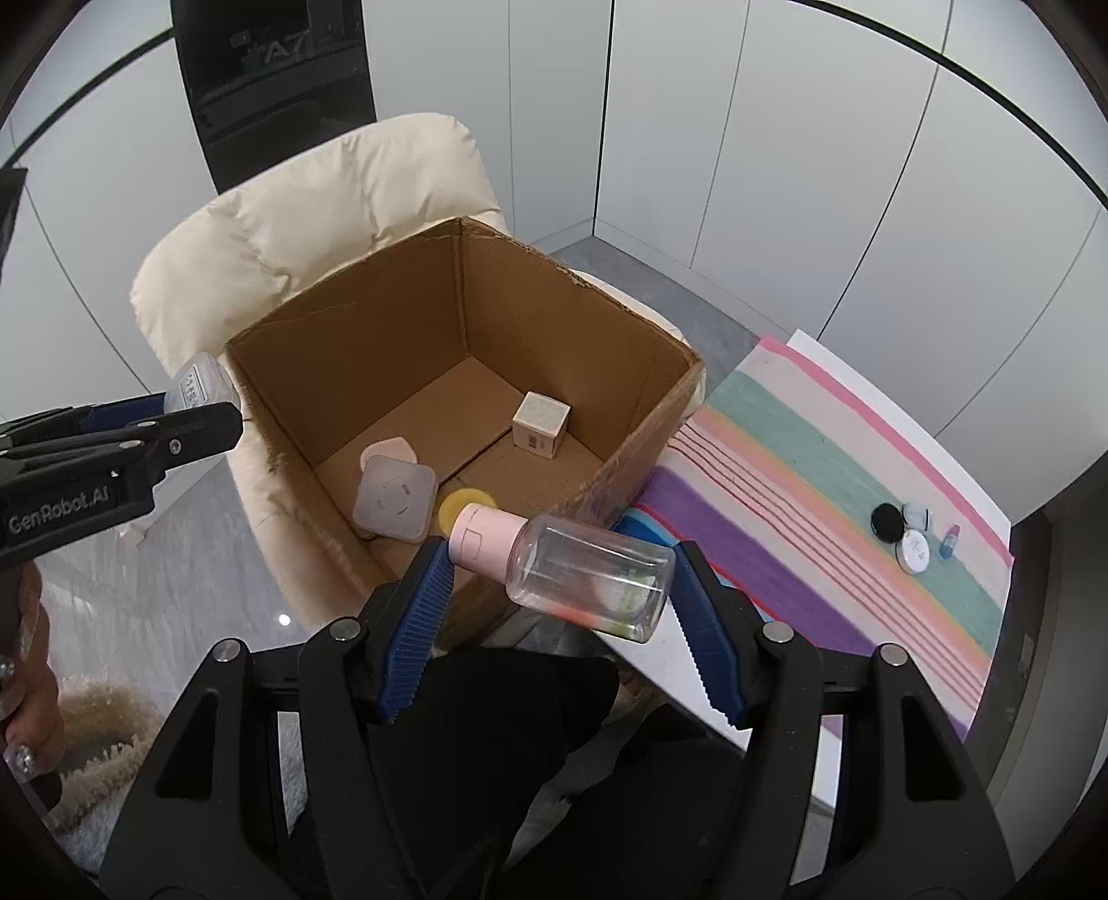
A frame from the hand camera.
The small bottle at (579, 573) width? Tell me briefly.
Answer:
Around 1.1 inches, I'd say.
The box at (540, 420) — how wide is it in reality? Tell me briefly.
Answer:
Best guess: 2.2 inches.
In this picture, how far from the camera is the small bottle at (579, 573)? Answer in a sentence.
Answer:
I'd say 4.3 inches.
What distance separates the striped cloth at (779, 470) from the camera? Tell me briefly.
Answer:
17.6 inches or so.
